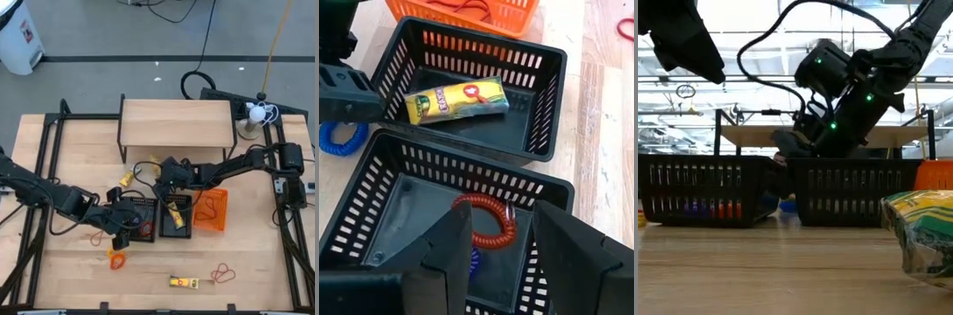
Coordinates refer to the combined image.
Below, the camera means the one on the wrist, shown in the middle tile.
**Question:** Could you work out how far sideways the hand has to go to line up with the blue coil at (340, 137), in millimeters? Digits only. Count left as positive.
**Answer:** +139

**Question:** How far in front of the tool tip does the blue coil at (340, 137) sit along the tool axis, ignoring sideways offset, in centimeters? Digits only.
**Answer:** 16.3

